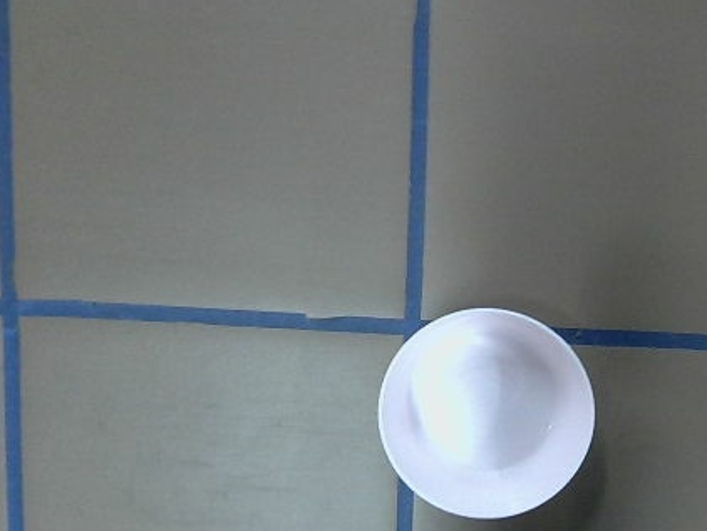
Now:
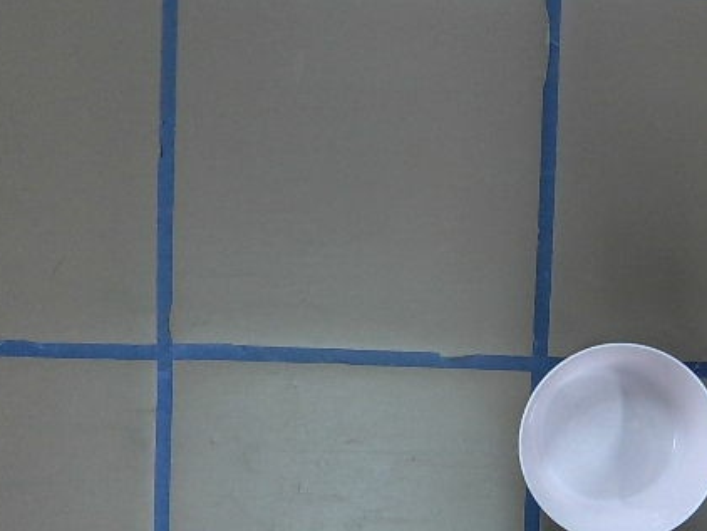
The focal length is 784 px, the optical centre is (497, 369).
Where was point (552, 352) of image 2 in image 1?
[425, 315]
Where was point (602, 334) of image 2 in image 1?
[479, 297]
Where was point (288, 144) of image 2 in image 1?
[136, 83]
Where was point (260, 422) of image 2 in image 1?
[115, 385]
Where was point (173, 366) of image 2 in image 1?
[20, 322]
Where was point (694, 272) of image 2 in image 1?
[578, 232]
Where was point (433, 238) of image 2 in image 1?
[296, 190]
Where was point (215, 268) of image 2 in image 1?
[61, 219]
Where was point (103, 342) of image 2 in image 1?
out of view
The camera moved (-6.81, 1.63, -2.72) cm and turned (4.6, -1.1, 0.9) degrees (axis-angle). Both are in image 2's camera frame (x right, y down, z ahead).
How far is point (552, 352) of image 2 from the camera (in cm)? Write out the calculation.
Same point in image 1: (425, 315)
Lens distortion: small
Without the rotation = (425, 315) rotated by (-4.6, 1.1, -0.9) degrees = (440, 379)
Disparity in x = 440 - 552 = -112 px
Pixels from centre = 440 - 497 = -57 px
Depth = (focal length × move right - pixels from centre × move ahead) / disparity = (784 × (-6.81) - (-57) × (-2.72)) / (-112) = (-5339.04 - 155.04) / (-112) = -5494.08 / (-112) = 49.1 cm
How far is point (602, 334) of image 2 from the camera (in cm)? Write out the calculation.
Same point in image 1: (479, 297)
Lens distortion: small
Without the rotation = (479, 297) rotated by (-4.6, 1.1, -0.9) degrees = (493, 360)
Disparity in x = 493 - 602 = -109 px
Pixels from centre = 493 - 497 = -4 px
Depth = (focal length × move right - pixels from centre × move ahead) / disparity = (784 × (-6.81) - (-4) × (-2.72)) / (-109) = (-5339.04 - 10.88) / (-109) = -5349.92 / (-109) = 49.1 cm
